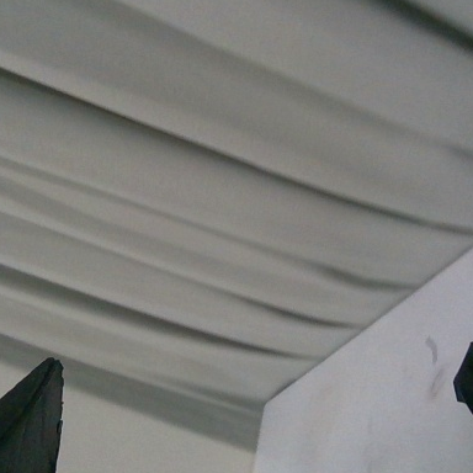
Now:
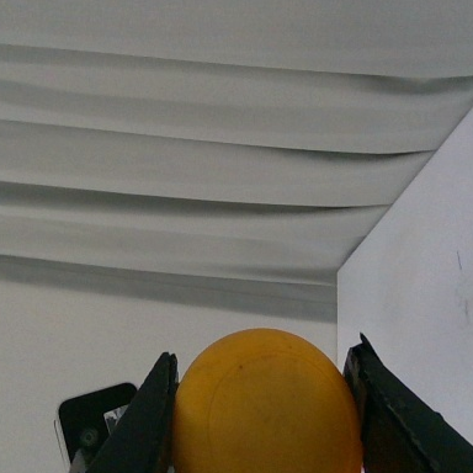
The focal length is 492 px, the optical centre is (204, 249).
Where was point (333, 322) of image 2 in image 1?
[252, 450]
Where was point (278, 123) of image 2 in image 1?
[249, 280]
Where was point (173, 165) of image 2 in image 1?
[152, 289]
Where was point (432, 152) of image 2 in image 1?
[361, 329]
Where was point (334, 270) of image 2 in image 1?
[262, 402]
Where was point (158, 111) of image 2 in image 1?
[156, 249]
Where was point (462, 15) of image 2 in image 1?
[399, 246]
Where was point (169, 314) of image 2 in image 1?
[103, 412]
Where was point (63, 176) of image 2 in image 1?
[53, 274]
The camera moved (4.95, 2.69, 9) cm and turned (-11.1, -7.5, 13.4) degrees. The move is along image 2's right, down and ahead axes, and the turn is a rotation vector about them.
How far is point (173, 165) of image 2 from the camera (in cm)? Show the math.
Match in image 1: (152, 289)
Lens distortion: small
Corrected for the turn = (152, 289) rotated by (11.1, 7.5, -13.4) degrees = (216, 198)
Shift in x = 216 - 173 = 43 px
Pixels from centre = 216 - 204 = 12 px
Depth = (focal length × move right - pixels from centre × move ahead) / shift = (492 × 4.95 - 12 × 9) / 43 = (2435.4 - 108) / 43 = 2327.4 / 43 = 54.1 cm
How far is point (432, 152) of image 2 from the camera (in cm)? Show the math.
Match in image 1: (361, 329)
Lens distortion: small
Corrected for the turn = (361, 329) rotated by (11.1, 7.5, -13.4) degrees = (438, 187)
Shift in y = 187 - 152 = 35 px
Pixels from centre = 187 - 249 = -62 px
Depth = (focal length × move down - pixels from centre × move ahead) / shift = (492 × 2.69 - (-62) × 9) / 35 = (1323.48 - (-558)) / 35 = 1881.48 / 35 = 53.8 cm
